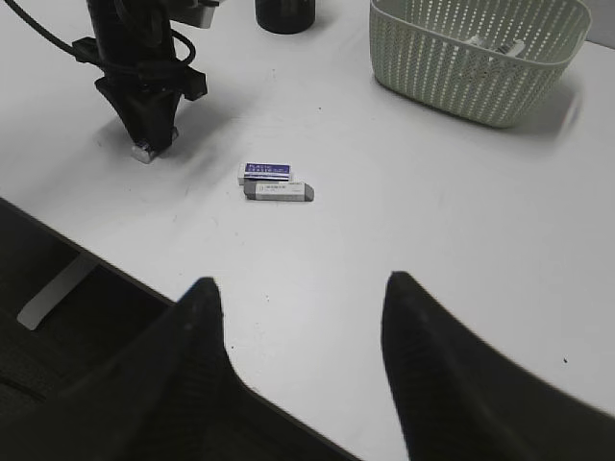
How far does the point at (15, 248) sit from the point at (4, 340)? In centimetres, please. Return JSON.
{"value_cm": 26.5}
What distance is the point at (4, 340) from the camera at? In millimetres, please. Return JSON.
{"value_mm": 1121}
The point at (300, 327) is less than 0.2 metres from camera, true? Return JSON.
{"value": false}
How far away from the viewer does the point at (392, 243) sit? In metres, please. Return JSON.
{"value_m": 0.409}
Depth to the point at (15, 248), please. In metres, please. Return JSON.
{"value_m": 1.274}
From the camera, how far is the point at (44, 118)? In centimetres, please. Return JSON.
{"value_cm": 50.2}
